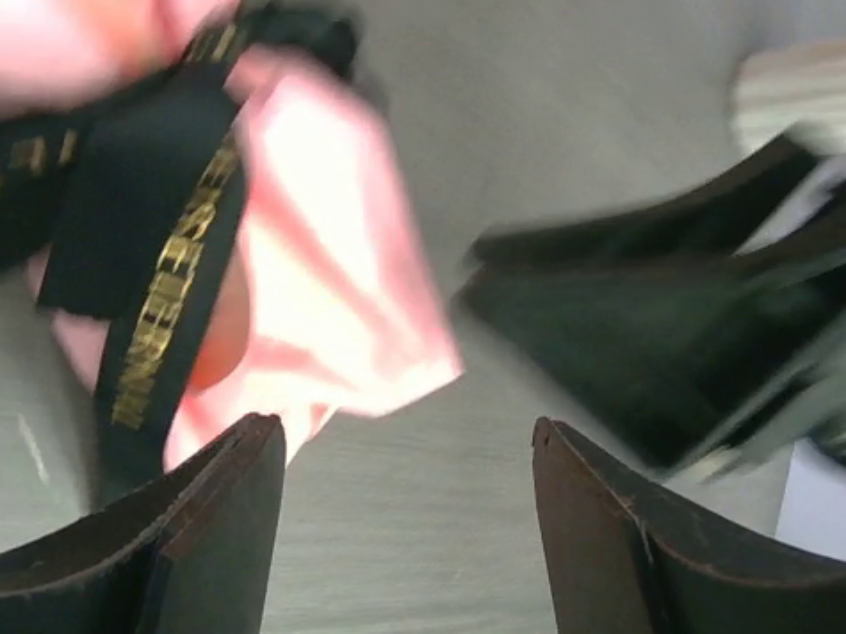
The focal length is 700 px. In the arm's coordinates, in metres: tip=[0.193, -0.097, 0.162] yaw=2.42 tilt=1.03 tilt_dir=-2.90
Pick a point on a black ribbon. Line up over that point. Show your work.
Black ribbon: at (129, 180)
Spot straight below the gripper: (214, 386)
Error right in the image ≈ -0.034 m
Error up in the image ≈ 0.055 m
Image right, in the arm's axes = (cos(yaw), sin(yaw)) = (cos(2.42), sin(2.42)) = (-0.751, 0.661)
Image up, in the arm's axes = (-sin(yaw), cos(yaw)) = (-0.661, -0.751)
Move = error right · image right + error up · image up = -0.034 · (-0.751, 0.661) + 0.055 · (-0.661, -0.751) = (-0.011, -0.064) m
Goal = tip + move = (0.193, -0.097) + (-0.011, -0.064) = (0.182, -0.161) m
Distance to move = √((-0.011)² + (-0.064)²) = 0.065 m
Lined up already (within 0.02 m)? 0.065 ≥ 0.02, so no
